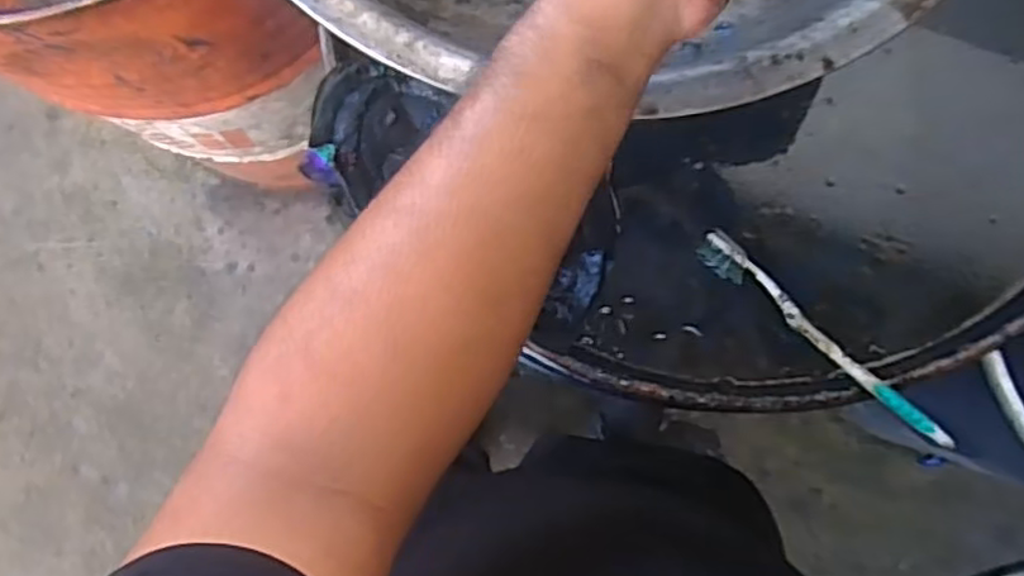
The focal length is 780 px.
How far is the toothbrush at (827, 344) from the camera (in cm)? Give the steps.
Edge pixels: (706, 233), (942, 446)
True size across the view: about 19.7 cm
Size in pixels = sqrt((942 - 706)^2 + (446 - 233)^2) = 318 px
Distance from the camera = focal length * true size / size in pixels = 780 * 19.7 / 318 = 48.3 cm
